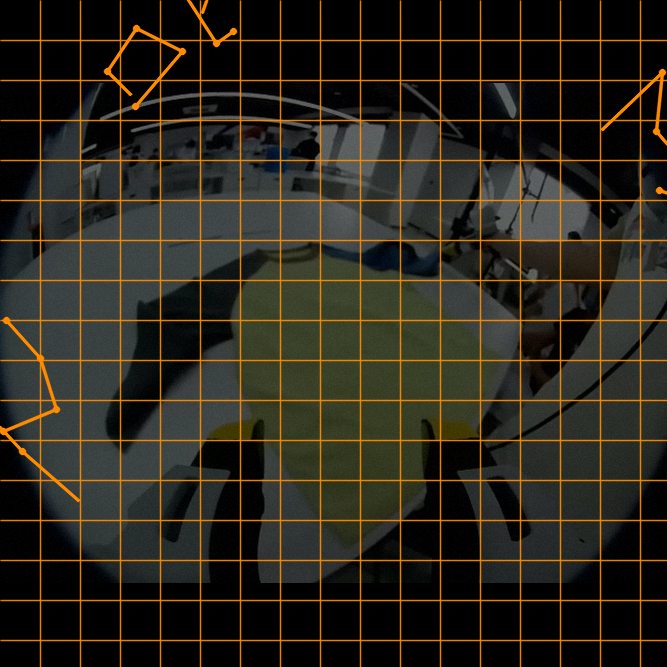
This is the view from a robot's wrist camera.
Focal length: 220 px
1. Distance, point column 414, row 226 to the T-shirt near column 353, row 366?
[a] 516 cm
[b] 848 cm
[a]
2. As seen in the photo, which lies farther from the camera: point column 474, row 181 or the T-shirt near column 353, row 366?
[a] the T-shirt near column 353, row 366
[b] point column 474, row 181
[b]
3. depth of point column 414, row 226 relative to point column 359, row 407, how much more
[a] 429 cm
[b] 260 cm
[a]
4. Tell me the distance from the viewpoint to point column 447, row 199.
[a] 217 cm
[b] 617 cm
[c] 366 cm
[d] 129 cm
[c]
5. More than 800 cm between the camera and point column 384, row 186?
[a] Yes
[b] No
[b]
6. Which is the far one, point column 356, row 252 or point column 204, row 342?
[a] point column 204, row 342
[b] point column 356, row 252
[b]
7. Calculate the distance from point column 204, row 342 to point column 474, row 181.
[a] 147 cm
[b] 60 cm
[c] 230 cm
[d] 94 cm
[d]
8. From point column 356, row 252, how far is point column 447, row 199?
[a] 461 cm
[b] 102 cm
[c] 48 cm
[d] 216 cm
[a]
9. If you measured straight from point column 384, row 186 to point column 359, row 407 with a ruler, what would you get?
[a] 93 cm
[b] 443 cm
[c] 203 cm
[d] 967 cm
[b]
